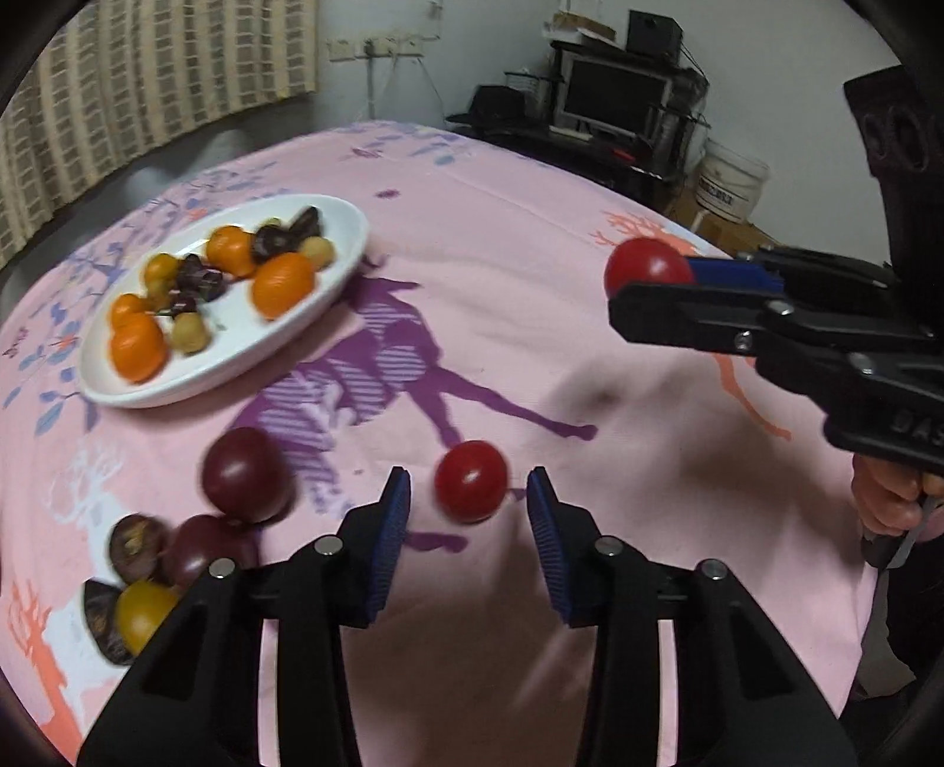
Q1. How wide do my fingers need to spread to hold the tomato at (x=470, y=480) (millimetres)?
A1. roughly 28 mm

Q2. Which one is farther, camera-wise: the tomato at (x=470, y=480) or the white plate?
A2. the white plate

